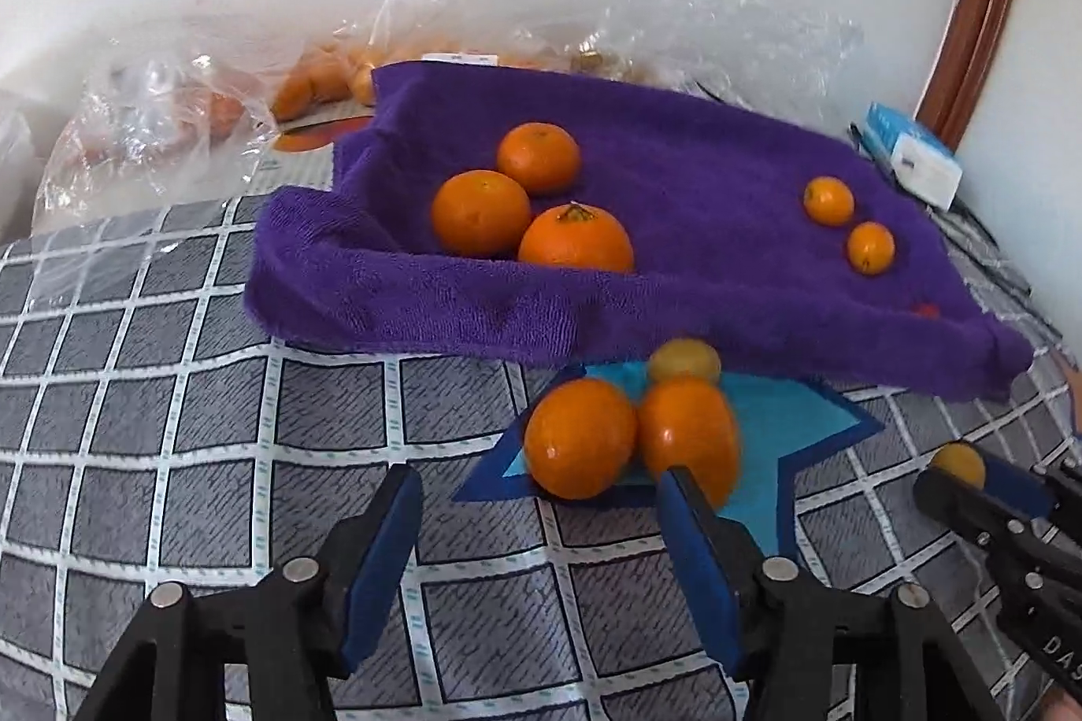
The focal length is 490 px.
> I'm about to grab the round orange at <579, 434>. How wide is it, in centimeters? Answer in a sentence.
To grasp the round orange at <579, 434>, the gripper must open about 3.0 centimeters.
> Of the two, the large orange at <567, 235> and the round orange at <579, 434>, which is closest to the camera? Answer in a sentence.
From the camera's viewpoint, the closer of the large orange at <567, 235> and the round orange at <579, 434> is the round orange.
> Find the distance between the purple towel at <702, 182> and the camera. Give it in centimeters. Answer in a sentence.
The purple towel at <702, 182> is at a depth of 26.9 centimeters.
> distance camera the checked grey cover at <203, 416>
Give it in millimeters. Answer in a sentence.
The depth of the checked grey cover at <203, 416> is 133 millimeters.
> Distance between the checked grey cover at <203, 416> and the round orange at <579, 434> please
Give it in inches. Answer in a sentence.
A straight line from the checked grey cover at <203, 416> to the round orange at <579, 434> would be 4.9 inches long.
